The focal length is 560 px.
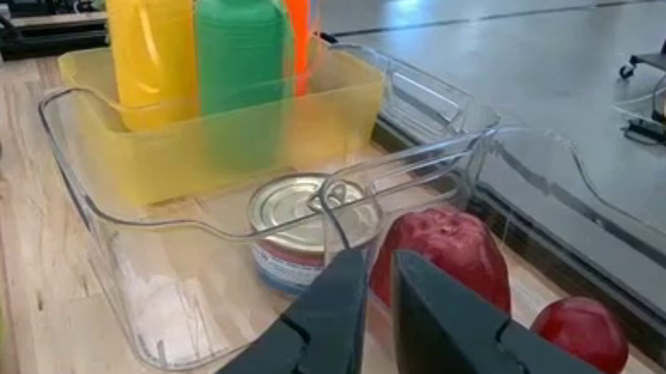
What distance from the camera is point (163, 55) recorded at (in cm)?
46.3

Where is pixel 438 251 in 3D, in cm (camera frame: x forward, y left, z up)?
(26.3, -4.9, -3.0)

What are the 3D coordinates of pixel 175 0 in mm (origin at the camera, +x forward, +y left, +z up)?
(450, 130, 153)

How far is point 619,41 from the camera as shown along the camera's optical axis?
3.862m

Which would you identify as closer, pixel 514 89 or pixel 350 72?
pixel 350 72

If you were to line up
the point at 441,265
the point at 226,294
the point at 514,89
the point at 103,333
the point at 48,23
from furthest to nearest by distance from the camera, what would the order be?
1. the point at 514,89
2. the point at 48,23
3. the point at 226,294
4. the point at 103,333
5. the point at 441,265

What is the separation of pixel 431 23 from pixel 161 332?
3912 mm

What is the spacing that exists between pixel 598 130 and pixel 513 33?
148.0cm

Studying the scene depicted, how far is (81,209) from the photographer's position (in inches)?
16.24

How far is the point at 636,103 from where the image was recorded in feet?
9.657

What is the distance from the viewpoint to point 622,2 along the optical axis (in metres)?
4.845

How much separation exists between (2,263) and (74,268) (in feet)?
0.155

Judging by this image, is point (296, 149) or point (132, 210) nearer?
point (132, 210)

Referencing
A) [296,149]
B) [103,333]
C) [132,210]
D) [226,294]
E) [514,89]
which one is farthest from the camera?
[514,89]

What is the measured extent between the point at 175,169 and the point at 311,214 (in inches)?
5.82

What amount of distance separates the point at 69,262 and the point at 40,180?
0.116 meters

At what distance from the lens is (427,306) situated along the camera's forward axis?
8.0 cm

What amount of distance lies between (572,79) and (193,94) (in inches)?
123.20

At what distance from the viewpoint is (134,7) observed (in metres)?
0.447

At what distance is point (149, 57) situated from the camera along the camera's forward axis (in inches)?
18.20

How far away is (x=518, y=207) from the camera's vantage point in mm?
420

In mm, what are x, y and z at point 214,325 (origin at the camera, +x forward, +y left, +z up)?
(332, 71, -83)

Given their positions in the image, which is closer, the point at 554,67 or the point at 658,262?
the point at 658,262
